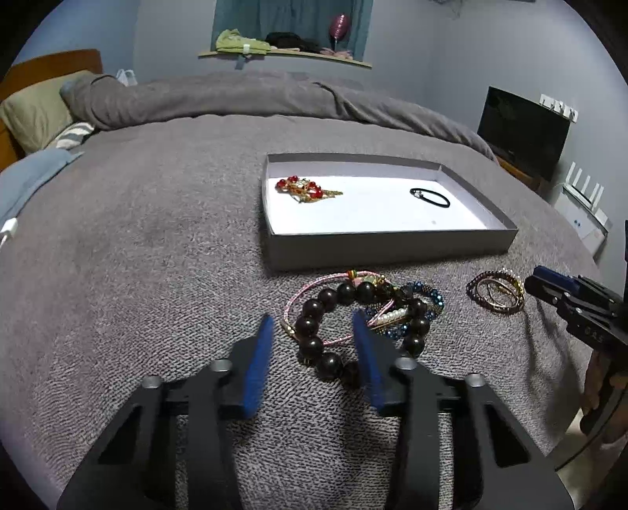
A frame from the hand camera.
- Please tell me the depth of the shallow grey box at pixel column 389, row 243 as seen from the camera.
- 18.4 cm
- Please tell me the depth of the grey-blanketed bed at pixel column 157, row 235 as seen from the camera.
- 20.3 cm
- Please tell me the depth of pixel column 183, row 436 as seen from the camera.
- 8.0 cm
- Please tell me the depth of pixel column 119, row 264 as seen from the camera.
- 16.8 cm
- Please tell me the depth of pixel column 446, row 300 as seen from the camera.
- 17.4 cm
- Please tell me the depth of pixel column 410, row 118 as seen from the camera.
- 72.1 cm
